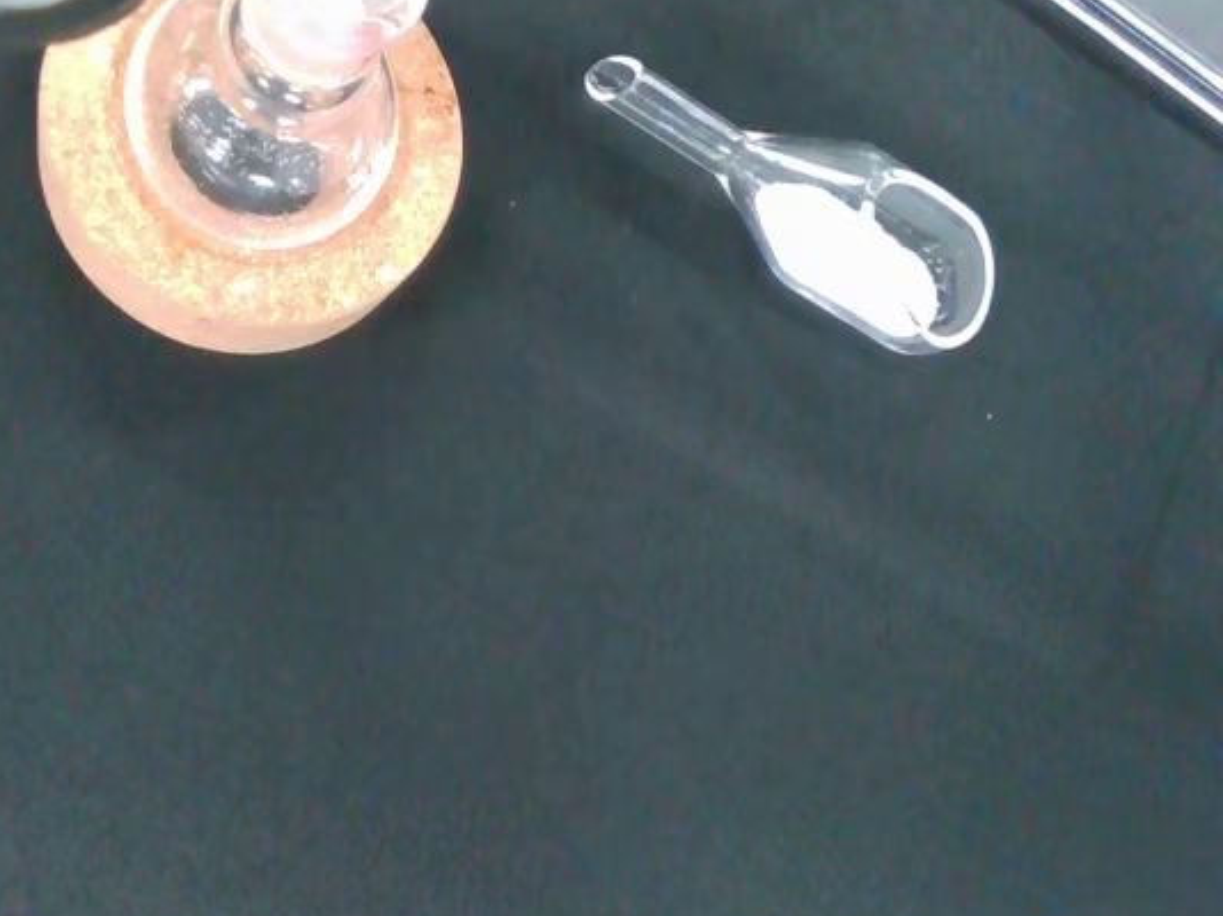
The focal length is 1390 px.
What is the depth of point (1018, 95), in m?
0.354
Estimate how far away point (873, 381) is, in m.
0.332
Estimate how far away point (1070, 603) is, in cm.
34.3
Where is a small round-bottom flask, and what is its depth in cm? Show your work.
Location: (248, 145)
Endpoints: (43, 158), (457, 112)
Apparent span = √((457 - 43)² + (158 - 112)²) = 417 px
Physical span ≈ 7.8 cm
Distance = focal length × physical span / apparent span = 1390 × 7.8 / 417 = 26.0 cm
